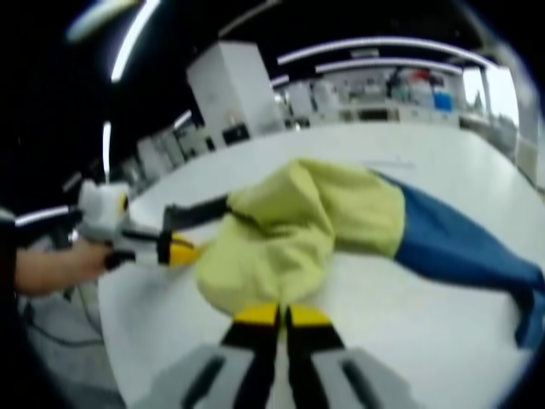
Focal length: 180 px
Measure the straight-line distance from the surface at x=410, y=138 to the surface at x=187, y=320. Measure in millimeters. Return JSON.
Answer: {"answer_mm": 684}
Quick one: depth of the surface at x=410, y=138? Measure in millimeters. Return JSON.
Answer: {"answer_mm": 411}
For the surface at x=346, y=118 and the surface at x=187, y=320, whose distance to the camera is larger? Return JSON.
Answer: {"answer": "surface at x=346, y=118"}
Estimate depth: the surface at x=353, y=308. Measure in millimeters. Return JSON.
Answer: {"answer_mm": 124}
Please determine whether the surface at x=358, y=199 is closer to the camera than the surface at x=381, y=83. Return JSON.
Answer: {"answer": true}
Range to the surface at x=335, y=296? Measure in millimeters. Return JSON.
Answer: {"answer_mm": 140}
